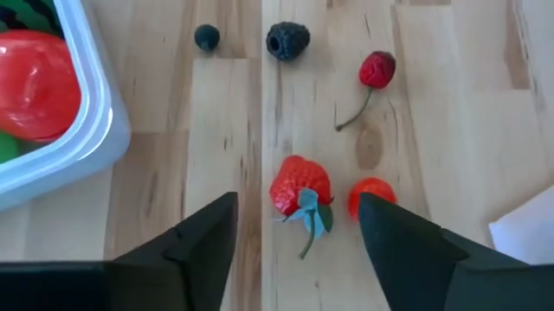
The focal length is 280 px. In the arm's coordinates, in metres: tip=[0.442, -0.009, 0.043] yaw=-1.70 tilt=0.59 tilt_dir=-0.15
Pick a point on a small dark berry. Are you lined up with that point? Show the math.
Small dark berry: pixel (206, 34)
Spot straight below the gripper: (299, 211)
Gap right in the image ≈ -0.054 m
Gap up in the image ≈ 0.109 m
Image right, in the arm's axes = (cos(yaw), sin(yaw)) = (cos(-1.70), sin(-1.70)) = (-0.129, -0.992)
Image up, in the arm's axes = (-sin(yaw), cos(yaw)) = (0.992, -0.129)
Move = gap right × image right + gap up × image up = -0.054 × (-0.129, -0.992) + 0.109 × (0.992, -0.129) = (0.115, 0.040) m
Target = tip + move = (0.442, -0.009) + (0.115, 0.040) = (0.557, 0.031) m
Length of the move = √(0.115² + 0.040²) = 0.122 m
Lined up (within 0.02 m)? 0.122 ≥ 0.02, so no
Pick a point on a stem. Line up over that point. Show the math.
Stem: pixel (344, 124)
Spot straight below the gripper: (299, 211)
Gap right in the image ≈ 0.031 m
Gap up in the image ≈ 0.054 m
Image right, in the arm's axes = (cos(yaw), sin(yaw)) = (cos(-1.70), sin(-1.70)) = (-0.129, -0.992)
Image up, in the arm's axes = (-sin(yaw), cos(yaw)) = (0.992, -0.129)
Move = gap right × image right + gap up × image up = 0.031 × (-0.129, -0.992) + 0.054 × (0.992, -0.129) = (0.050, -0.038) m
Target = tip + move = (0.442, -0.009) + (0.050, -0.038) = (0.492, -0.047) m
Length of the move = √(0.050² + (-0.038)²) = 0.063 m
Lined up before the move (within 0.02 m)? 0.063 ≥ 0.02, so no
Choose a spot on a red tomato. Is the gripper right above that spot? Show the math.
Red tomato: pixel (39, 85)
Spot straight below the gripper: (299, 211)
Gap right in the image ≈ -0.122 m
Gap up in the image ≈ 0.058 m
Image right, in the arm's axes = (cos(yaw), sin(yaw)) = (cos(-1.70), sin(-1.70)) = (-0.129, -0.992)
Image up, in the arm's axes = (-sin(yaw), cos(yaw)) = (0.992, -0.129)
Move = gap right × image right + gap up × image up = -0.122 × (-0.129, -0.992) + 0.058 × (0.992, -0.129) = (0.073, 0.114) m
Target = tip + move = (0.442, -0.009) + (0.073, 0.114) = (0.515, 0.105) m
Length of the move = √(0.073² + 0.114²) = 0.135 m
Lined up (within 0.02 m)? 0.135 ≥ 0.02, so no
